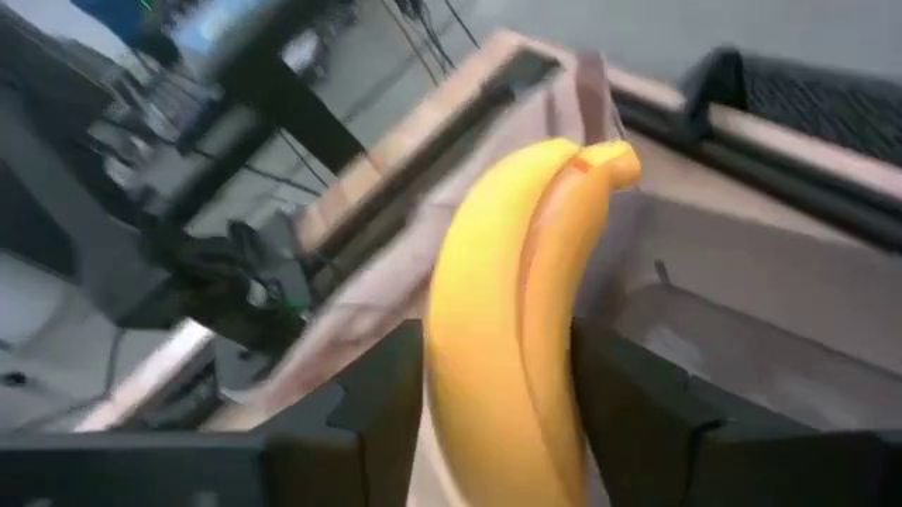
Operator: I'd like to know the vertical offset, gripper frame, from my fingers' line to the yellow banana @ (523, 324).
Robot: Up: 1.0 centimetres
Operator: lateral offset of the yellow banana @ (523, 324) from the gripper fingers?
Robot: Right: 0.4 centimetres
